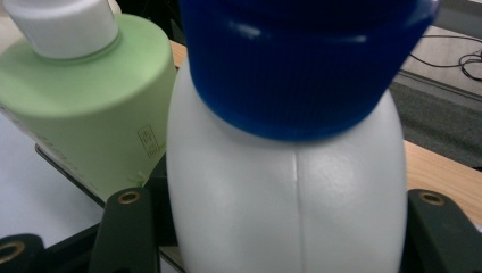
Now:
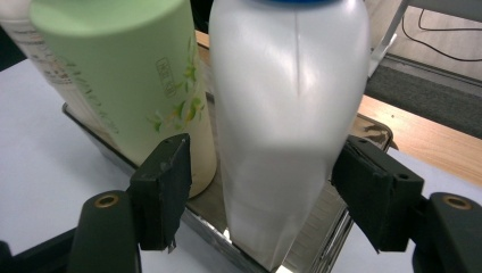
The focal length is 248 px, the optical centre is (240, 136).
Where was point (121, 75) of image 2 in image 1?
[98, 147]
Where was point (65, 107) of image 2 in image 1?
[38, 147]
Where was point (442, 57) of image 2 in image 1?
[418, 63]
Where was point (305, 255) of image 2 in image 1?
out of view
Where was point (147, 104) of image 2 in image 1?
[128, 167]
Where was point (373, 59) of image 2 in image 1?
hidden
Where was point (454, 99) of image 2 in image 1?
[429, 104]
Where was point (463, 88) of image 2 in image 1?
[437, 93]
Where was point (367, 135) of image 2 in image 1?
hidden
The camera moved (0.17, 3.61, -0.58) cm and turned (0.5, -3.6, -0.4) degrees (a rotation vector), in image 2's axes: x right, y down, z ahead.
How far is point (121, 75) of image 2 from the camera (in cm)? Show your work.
Match in image 1: (98, 147)
Lens distortion: small
Without the rotation = (98, 147) rotated by (-0.5, 3.6, 0.4) degrees = (118, 148)
Shift in y = 148 - 75 = 73 px
Pixels from centre = 148 - 136 = 12 px
Depth = (focal length * move down - pixels from centre * move ahead) / shift = (248 * 3.61 - 12 * (-0.58)) / 73 = (895.28 - (-6.96)) / 73 = 902.24 / 73 = 12.4 cm
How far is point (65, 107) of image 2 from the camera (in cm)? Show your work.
Match in image 1: (38, 147)
Lens distortion: small
Without the rotation = (38, 147) rotated by (-0.5, 3.6, 0.4) degrees = (63, 147)
Shift in y = 147 - 107 = 40 px
Pixels from centre = 147 - 136 = 11 px
Depth = (focal length * move down - pixels from centre * move ahead) / shift = (248 * 3.61 - 11 * (-0.58)) / 40 = (895.28 - (-6.38)) / 40 = 901.66 / 40 = 22.5 cm
